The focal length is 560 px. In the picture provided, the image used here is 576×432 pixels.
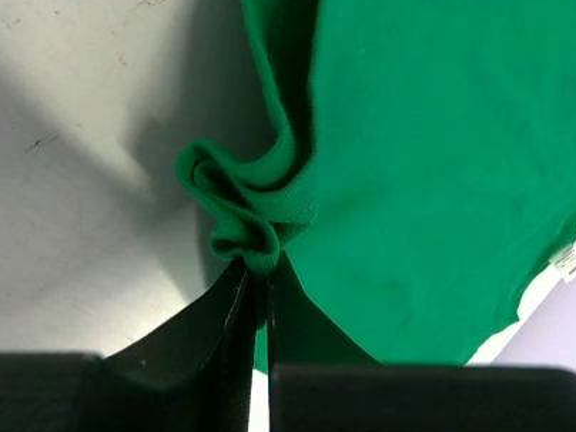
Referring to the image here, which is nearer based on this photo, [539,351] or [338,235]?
[338,235]

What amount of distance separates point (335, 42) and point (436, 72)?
70 mm

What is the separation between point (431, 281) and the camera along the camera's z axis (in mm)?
346

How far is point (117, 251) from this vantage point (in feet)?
0.52

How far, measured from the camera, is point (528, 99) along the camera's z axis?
0.963ft

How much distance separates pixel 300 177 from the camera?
152 mm

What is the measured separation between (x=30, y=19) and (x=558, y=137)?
34.0 cm

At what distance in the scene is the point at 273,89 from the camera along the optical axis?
0.14 meters

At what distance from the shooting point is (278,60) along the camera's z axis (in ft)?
0.50

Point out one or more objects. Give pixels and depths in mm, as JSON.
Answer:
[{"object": "t-shirt", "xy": [469, 89], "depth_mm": 243}]

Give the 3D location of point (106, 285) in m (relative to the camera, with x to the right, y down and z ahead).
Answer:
(-0.053, 0.020, 0.164)

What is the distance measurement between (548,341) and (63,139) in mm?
865

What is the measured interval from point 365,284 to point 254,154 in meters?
0.12

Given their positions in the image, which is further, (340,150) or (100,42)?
(340,150)

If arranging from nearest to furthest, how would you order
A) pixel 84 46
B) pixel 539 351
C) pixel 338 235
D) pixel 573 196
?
pixel 84 46 → pixel 338 235 → pixel 573 196 → pixel 539 351

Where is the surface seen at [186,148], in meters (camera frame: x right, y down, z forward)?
(-0.027, -0.018, 0.147)

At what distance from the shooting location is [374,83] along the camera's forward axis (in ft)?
0.63

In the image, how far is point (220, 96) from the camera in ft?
0.50
